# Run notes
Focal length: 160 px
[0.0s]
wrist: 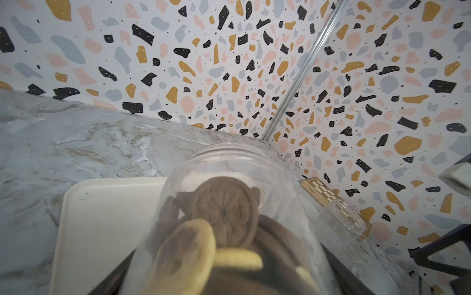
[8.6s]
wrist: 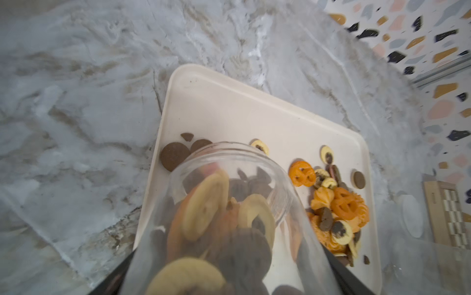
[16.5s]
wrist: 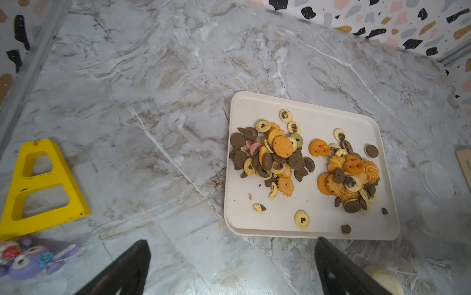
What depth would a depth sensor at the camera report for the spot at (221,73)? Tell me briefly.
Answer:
Looks like 370 millimetres.
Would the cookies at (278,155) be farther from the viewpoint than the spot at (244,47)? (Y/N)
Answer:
N
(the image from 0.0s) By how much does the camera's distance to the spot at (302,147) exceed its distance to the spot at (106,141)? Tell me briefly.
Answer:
Around 455 millimetres deeper.
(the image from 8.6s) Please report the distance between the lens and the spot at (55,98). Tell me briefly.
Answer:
Approximately 147 millimetres.
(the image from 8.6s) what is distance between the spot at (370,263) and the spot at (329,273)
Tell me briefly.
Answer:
329 millimetres
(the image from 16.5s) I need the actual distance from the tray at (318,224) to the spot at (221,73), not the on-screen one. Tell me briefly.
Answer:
Roughly 357 millimetres in a straight line.
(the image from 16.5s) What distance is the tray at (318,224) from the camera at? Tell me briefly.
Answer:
About 322 millimetres from the camera.
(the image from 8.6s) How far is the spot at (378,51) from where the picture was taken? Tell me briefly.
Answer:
Somewhere near 505 millimetres.
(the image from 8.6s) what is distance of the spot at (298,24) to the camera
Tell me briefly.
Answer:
Somewhere near 335 millimetres.
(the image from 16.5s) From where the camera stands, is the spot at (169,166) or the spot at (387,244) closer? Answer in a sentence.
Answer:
The spot at (169,166) is the nearer one.
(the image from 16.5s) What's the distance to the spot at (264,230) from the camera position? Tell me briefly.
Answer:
Looks like 296 millimetres.
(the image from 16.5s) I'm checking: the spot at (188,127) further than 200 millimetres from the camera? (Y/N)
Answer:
Y
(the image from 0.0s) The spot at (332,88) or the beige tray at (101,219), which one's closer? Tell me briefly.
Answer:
Should be the beige tray at (101,219).
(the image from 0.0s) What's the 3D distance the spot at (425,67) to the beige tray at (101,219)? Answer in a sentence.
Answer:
It's about 921 millimetres.
